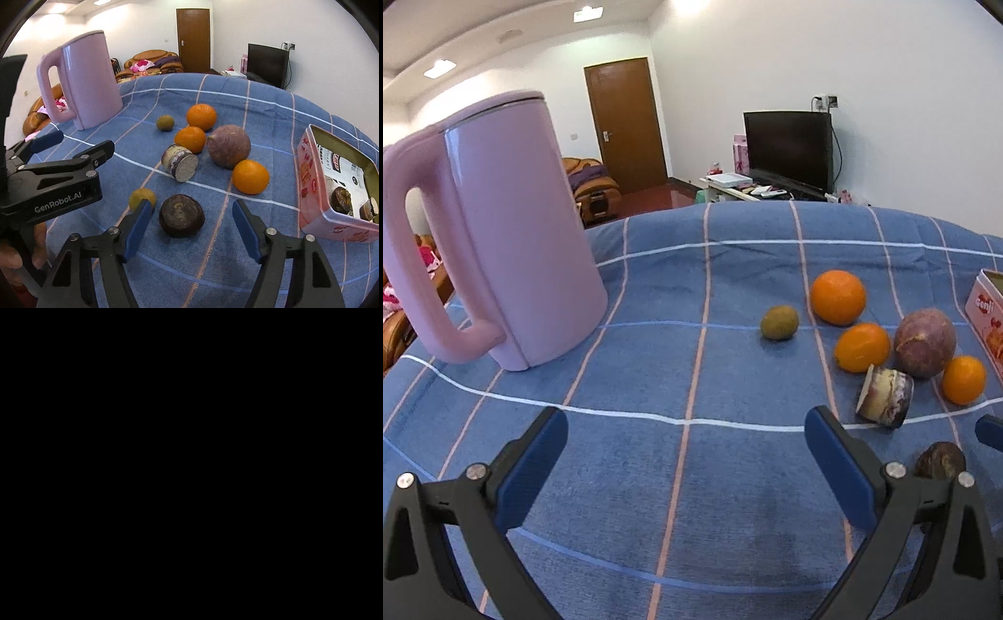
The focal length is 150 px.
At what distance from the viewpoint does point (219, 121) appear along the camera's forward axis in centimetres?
23.3

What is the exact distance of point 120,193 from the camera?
14.8 cm

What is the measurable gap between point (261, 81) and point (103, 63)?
1.711 meters

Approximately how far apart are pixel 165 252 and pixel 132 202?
0.177ft

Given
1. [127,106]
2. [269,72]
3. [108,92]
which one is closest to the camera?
[108,92]

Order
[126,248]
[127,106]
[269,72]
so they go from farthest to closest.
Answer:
[269,72], [127,106], [126,248]

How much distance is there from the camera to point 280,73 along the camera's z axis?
1.006m

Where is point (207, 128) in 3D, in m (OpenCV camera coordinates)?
(0.025, -0.053, 0.217)

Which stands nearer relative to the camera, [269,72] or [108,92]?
[108,92]

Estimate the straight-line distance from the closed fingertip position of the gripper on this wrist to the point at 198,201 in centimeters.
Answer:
1.4

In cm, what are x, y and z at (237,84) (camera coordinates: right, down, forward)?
(8.7, -14.8, 23.3)

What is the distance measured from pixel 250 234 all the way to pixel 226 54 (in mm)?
3446

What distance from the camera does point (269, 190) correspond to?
146 mm

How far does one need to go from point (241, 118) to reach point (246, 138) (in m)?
0.099

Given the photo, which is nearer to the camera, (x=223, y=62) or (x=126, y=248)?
(x=126, y=248)

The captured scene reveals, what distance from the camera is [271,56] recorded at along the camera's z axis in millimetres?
1036

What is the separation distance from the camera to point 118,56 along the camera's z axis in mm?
2803

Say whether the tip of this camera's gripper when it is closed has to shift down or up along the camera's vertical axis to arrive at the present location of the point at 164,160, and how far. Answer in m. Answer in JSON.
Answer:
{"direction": "up", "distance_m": 0.039}

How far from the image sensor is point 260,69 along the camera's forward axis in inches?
51.45

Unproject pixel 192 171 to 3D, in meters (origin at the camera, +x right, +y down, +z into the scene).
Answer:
(0.002, 0.009, 0.160)

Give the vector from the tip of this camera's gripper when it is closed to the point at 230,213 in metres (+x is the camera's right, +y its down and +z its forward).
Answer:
(0.037, 0.012, 0.002)

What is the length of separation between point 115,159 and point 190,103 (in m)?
0.165

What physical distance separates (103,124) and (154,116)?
0.117 metres

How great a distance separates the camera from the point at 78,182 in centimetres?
6.6

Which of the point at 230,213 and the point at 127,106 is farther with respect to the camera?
the point at 127,106

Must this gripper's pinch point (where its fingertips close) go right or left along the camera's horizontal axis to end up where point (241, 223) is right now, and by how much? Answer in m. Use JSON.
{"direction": "right", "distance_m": 0.034}

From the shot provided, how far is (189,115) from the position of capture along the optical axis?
0.214 m
